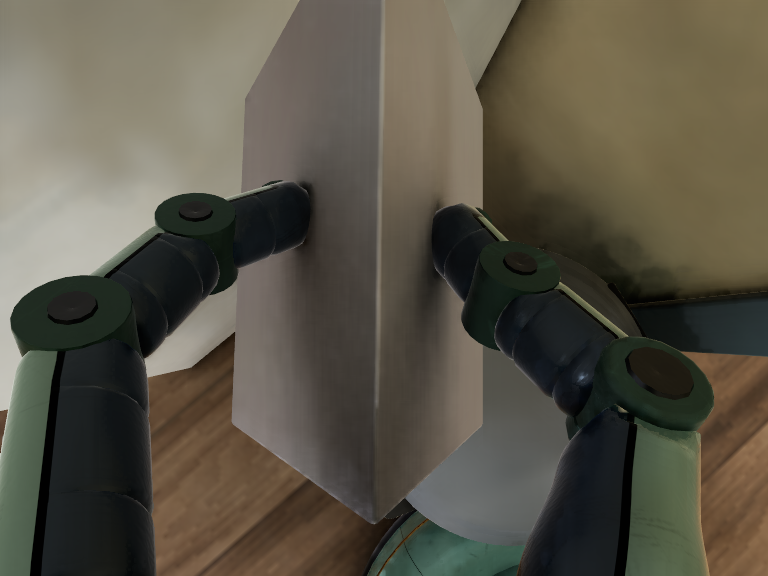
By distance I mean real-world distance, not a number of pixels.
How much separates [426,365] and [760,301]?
429 mm

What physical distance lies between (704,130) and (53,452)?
0.409 meters

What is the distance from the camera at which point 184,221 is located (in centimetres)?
7.5

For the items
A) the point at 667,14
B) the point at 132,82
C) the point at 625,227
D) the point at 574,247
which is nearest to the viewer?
the point at 132,82

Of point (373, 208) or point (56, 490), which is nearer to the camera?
point (56, 490)

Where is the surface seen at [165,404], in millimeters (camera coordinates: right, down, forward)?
(-310, 165, 800)

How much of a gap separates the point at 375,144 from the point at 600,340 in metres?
0.035

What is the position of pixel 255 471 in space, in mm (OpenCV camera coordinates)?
(-182, 260, 801)

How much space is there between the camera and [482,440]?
43.8 cm

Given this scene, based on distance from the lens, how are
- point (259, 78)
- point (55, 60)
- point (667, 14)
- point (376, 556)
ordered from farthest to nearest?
point (376, 556) > point (667, 14) > point (55, 60) > point (259, 78)

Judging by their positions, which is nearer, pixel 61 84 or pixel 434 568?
pixel 61 84

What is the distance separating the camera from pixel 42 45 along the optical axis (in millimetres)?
143

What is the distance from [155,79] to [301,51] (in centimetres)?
11.4

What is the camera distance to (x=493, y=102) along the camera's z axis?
564mm

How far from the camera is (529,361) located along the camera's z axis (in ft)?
0.234

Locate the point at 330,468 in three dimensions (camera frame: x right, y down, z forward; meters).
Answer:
(-0.007, 0.023, 0.072)

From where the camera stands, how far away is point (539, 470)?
44.1cm

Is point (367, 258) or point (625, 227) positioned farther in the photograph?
point (625, 227)

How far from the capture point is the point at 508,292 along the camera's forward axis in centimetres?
7.4

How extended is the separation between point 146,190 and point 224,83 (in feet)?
0.208

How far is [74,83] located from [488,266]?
0.476 ft

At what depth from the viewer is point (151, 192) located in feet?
0.834

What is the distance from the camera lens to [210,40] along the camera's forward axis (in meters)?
0.190
